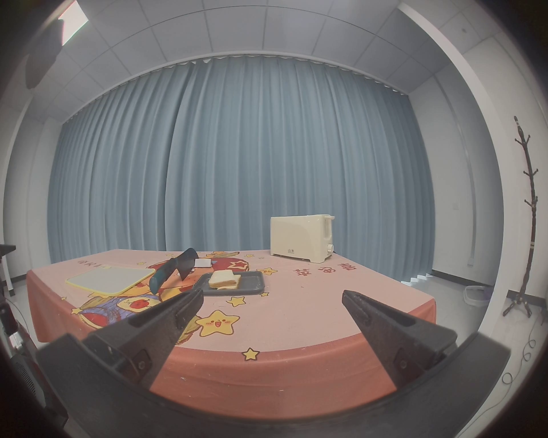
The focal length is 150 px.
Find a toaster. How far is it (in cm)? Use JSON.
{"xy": [302, 237], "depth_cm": 49.7}
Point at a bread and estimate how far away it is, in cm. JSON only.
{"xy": [223, 278], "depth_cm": 29.5}
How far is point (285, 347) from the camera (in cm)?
14.8
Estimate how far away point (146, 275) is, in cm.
32.5
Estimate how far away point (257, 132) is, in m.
1.167
